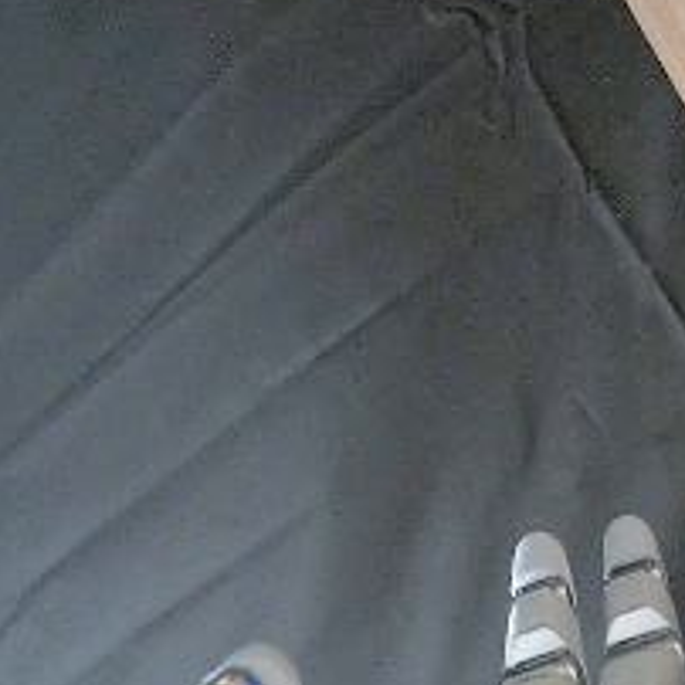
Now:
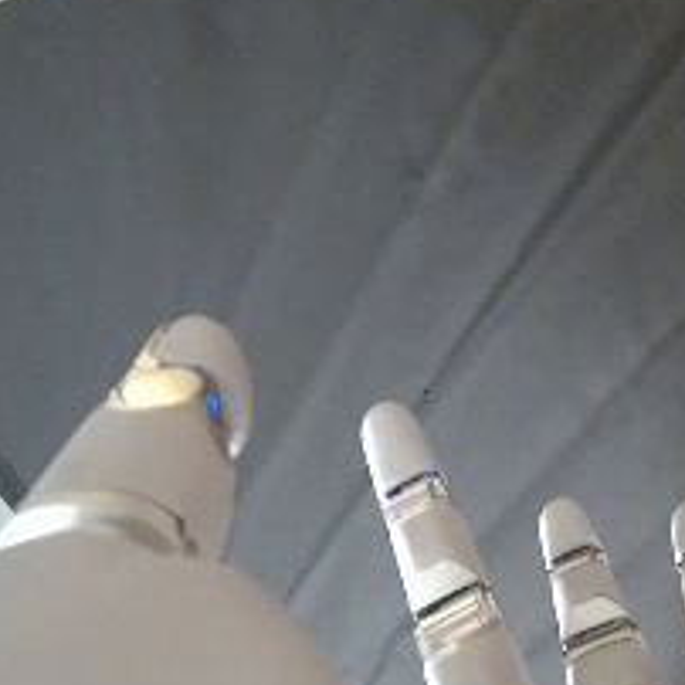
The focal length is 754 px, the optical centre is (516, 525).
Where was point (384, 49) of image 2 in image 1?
[122, 37]
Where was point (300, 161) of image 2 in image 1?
[23, 107]
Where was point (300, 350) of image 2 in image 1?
out of view
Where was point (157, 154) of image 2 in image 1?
out of view
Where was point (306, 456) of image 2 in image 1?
out of view
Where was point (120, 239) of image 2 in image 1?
out of view
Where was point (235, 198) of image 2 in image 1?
out of view
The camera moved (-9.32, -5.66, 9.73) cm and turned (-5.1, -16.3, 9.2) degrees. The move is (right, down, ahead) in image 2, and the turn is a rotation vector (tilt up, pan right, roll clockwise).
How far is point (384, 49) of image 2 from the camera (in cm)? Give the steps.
Same point in image 1: (122, 37)
Lens distortion: small, but non-square pixels can throw off triangulation
Depth ≈ 49.2 cm
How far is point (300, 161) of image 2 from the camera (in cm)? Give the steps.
Same point in image 1: (23, 107)
Lens distortion: small, but non-square pixels can throw off triangulation
Depth ≈ 53.0 cm
